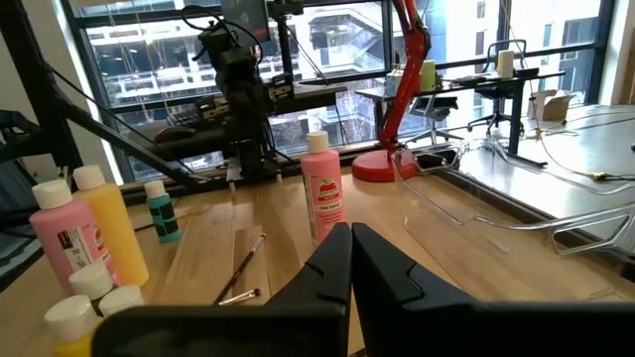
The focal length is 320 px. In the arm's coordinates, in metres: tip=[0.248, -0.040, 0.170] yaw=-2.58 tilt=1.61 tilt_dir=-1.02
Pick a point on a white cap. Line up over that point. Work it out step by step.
White cap: at (71, 318)
Where the gripper would land: below the picture
Offset right in the picture: about -0.203 m
Offset up in the picture: about 0.088 m
Picture right, in the arm's axes = (cos(yaw), sin(yaw)) = (cos(-2.58), sin(-2.58)) = (-0.846, -0.533)
Picture up, in the arm's axes = (-sin(yaw), cos(yaw)) = (0.533, -0.846)
Move = offset right * picture right + offset up * picture up = -0.203 * (-0.846, -0.533) + 0.088 * (0.533, -0.846) = (0.219, 0.034) m
Goal = tip + move = (0.248, -0.040) + (0.219, 0.034) = (0.467, -0.006) m
Distance to move = sqrt(0.219^2 + 0.034^2) = 0.222 m
Lined up before moving (within 0.02 m)? 0.222 >= 0.02, so no
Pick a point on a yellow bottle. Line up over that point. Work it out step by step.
Yellow bottle: at (100, 192)
Where the gripper would land: below the picture
Offset right in the picture: about -0.274 m
Offset up in the picture: about 0.244 m
Picture right, in the arm's axes = (cos(yaw), sin(yaw)) = (cos(-2.58), sin(-2.58)) = (-0.846, -0.533)
Picture up, in the arm's axes = (-sin(yaw), cos(yaw)) = (0.533, -0.846)
Move = offset right * picture right + offset up * picture up = -0.274 * (-0.846, -0.533) + 0.244 * (0.533, -0.846) = (0.362, -0.060) m
Goal = tip + move = (0.248, -0.040) + (0.362, -0.060) = (0.610, -0.100) m
Distance to move = sqrt(0.362^2 + (-0.060)^2) = 0.367 m
Lined up before moving (within 0.02 m)? 0.367 >= 0.02, so no
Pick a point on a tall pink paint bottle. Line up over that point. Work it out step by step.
Tall pink paint bottle: at (64, 226)
Where the gripper would land: below the picture
Offset right in the picture: about -0.277 m
Offset up in the picture: about 0.189 m
Picture right, in the arm's axes = (cos(yaw), sin(yaw)) = (cos(-2.58), sin(-2.58)) = (-0.846, -0.533)
Picture up, in the arm's axes = (-sin(yaw), cos(yaw)) = (0.533, -0.846)
Move = offset right * picture right + offset up * picture up = -0.277 * (-0.846, -0.533) + 0.189 * (0.533, -0.846) = (0.335, -0.012) m
Goal = tip + move = (0.248, -0.040) + (0.335, -0.012) = (0.583, -0.052) m
Distance to move = sqrt(0.335^2 + (-0.012)^2) = 0.335 m
Lined up before moving (within 0.02 m)? 0.335 >= 0.02, so no
